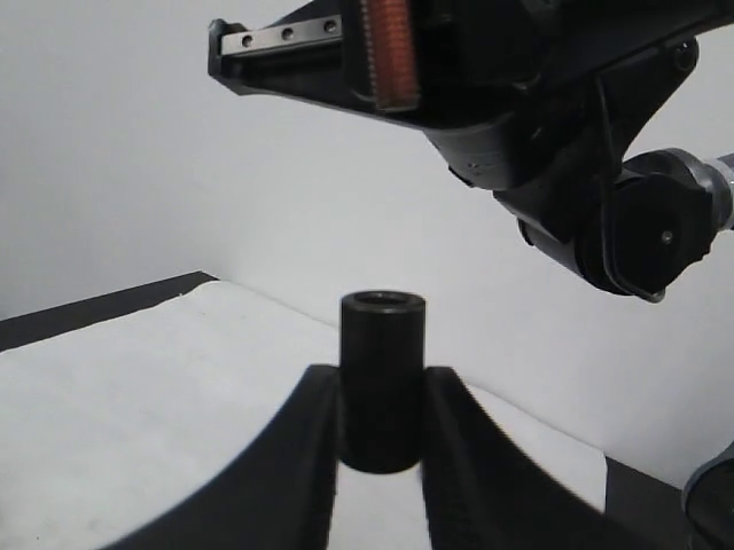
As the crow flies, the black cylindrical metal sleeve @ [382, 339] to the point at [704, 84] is 565 millimeters.
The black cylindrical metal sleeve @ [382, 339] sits 105 millimeters from the camera.
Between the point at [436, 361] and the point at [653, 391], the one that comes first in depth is the point at [653, 391].
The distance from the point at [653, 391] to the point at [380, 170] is 426 millimeters.
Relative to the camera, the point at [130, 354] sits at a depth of 641 millimeters.
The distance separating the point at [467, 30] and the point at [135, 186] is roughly 893 millimeters.
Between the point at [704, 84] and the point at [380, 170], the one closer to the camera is the point at [704, 84].
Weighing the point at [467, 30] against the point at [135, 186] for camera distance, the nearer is the point at [467, 30].
